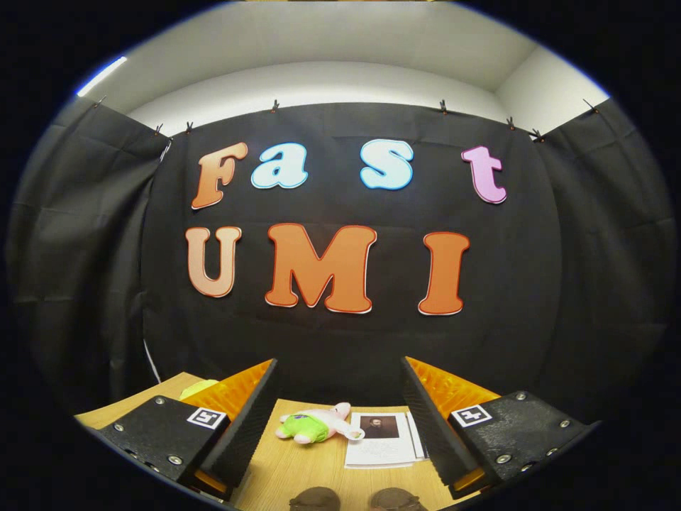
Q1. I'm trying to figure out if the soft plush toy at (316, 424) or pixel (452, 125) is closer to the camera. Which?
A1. soft plush toy at (316, 424)

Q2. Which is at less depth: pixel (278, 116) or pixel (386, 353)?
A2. pixel (386, 353)

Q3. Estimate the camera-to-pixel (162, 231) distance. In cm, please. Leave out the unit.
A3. 86.6

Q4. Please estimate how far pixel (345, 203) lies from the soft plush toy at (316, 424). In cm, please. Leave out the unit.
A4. 78.0

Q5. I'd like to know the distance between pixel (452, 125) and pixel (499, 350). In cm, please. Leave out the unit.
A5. 114.4

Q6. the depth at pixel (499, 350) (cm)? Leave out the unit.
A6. 68.0

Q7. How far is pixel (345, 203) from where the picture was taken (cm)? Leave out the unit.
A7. 80.6

